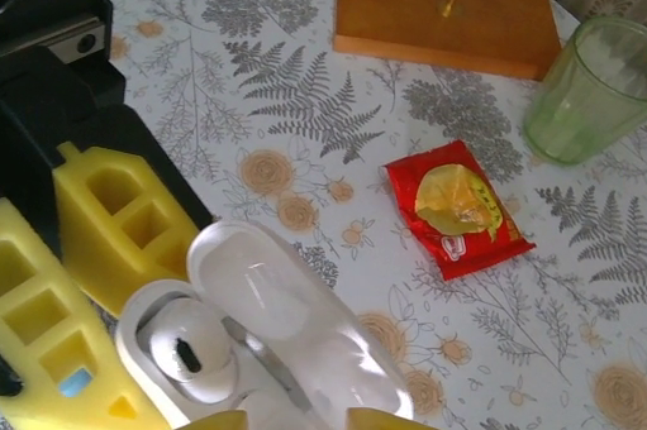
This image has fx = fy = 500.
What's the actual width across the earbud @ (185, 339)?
15 millimetres

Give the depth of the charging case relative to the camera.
105 millimetres

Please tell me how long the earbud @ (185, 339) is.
22 millimetres

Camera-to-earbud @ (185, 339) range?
98 millimetres

